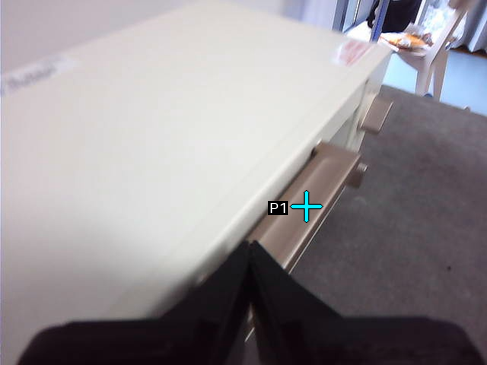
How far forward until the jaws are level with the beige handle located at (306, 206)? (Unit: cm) Around 5.9 cm
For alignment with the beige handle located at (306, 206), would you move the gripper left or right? Right
